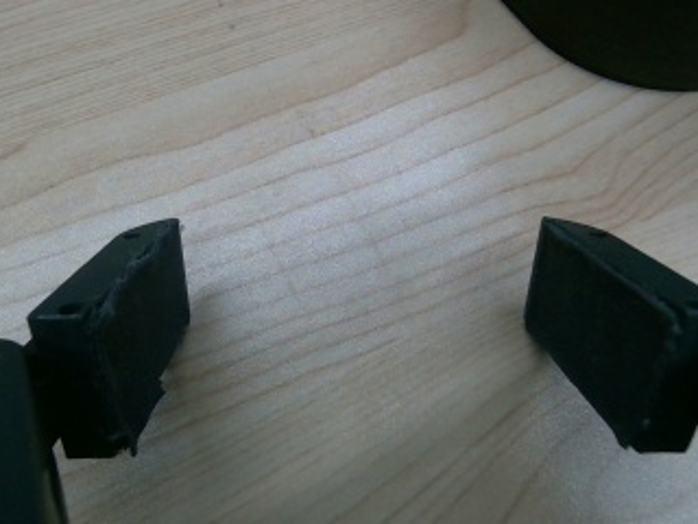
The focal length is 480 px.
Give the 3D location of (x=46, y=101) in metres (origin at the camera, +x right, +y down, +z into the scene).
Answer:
(-0.082, -0.044, 0.124)

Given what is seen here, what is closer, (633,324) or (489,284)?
(633,324)

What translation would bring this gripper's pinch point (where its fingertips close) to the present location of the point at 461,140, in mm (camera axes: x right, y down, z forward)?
(25, -34, 14)

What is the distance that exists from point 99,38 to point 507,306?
5.31 inches

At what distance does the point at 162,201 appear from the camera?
0.113 m

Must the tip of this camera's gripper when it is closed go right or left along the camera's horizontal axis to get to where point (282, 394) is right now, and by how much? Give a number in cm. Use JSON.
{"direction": "left", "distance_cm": 1.8}

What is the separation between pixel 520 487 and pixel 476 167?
0.243 ft

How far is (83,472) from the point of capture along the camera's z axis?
8.8 centimetres

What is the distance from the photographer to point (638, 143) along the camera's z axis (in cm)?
12.8

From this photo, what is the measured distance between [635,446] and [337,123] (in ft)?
0.314

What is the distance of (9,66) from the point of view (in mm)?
129

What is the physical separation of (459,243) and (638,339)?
0.164ft

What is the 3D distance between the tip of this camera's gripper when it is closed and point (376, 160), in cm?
3.0

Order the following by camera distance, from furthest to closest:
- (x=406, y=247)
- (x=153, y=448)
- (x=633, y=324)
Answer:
(x=406, y=247) → (x=153, y=448) → (x=633, y=324)

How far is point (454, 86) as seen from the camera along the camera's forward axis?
0.437 ft

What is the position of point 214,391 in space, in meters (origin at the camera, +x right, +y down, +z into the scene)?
(-0.027, 0.027, 0.096)

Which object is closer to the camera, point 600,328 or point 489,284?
point 600,328

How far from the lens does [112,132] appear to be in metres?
0.121

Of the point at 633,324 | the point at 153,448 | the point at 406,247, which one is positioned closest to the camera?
the point at 633,324

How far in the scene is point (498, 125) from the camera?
0.128 m

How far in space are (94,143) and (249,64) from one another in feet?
0.155

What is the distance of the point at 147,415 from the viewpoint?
7.4 cm

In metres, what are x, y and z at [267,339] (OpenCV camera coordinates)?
(-0.018, 0.017, 0.101)

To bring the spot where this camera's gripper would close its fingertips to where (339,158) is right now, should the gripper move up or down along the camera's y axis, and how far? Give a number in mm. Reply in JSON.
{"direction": "up", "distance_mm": 28}

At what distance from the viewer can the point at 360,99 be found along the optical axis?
0.425 feet

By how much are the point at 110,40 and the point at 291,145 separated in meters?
0.066
